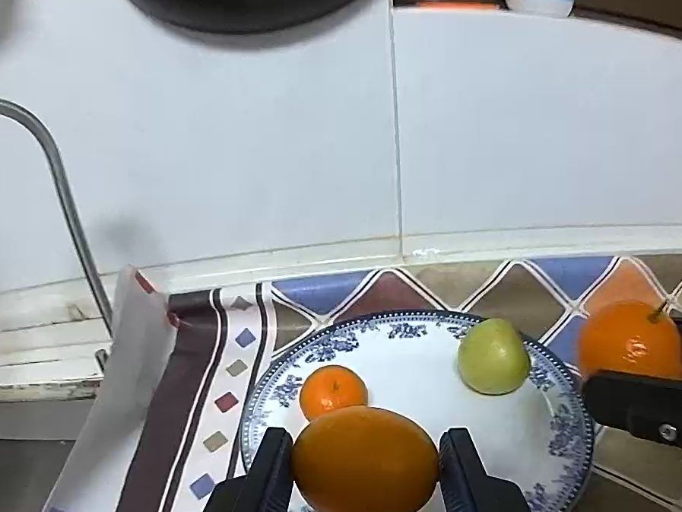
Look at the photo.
What would you say the width of the green apple at <495, 362> is?
A) 1.8 in B) 5.8 in C) 10.6 in D) 3.2 in
A) 1.8 in
How far does the camera sit from the blue-and-white plate?
A) 48.6 in B) 104.0 in C) 10.6 in D) 22.8 in
C) 10.6 in
how far is the blue-and-white plate at <529, 434> from the green apple at <495, 362> in real life
A) 2.0 in B) 4.3 in
A) 2.0 in
please estimate depth for the green apple at <495, 362>
A) 46.7 in B) 11.2 in C) 22.9 in
B) 11.2 in
